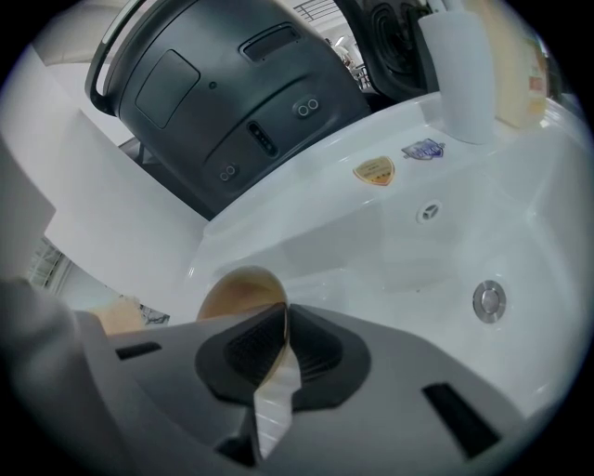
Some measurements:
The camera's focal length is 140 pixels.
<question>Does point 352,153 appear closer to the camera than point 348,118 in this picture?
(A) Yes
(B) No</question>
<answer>A</answer>
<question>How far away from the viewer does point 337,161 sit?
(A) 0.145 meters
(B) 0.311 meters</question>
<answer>A</answer>
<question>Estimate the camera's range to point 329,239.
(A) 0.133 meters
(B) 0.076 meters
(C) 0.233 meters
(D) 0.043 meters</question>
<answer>A</answer>
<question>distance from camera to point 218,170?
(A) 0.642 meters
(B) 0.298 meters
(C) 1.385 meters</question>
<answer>B</answer>
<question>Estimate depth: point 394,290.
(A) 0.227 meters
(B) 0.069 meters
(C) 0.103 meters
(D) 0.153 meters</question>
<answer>D</answer>
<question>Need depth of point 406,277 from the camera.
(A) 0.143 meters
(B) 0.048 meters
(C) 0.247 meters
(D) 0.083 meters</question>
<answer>A</answer>
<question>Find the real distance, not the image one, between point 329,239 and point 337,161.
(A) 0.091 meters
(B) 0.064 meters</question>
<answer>A</answer>
